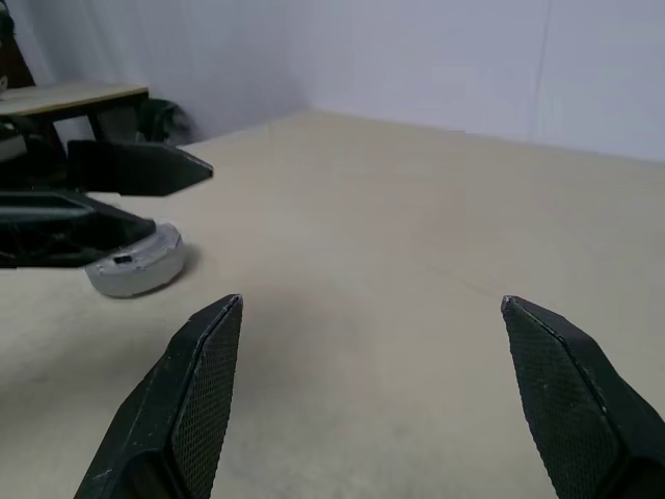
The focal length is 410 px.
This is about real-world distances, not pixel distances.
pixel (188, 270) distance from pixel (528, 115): 0.527 m
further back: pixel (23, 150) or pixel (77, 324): pixel (77, 324)
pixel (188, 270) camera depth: 0.374 m
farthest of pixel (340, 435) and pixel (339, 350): pixel (339, 350)
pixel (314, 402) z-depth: 0.232 m
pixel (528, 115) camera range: 0.601 m
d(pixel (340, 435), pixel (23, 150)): 0.198 m
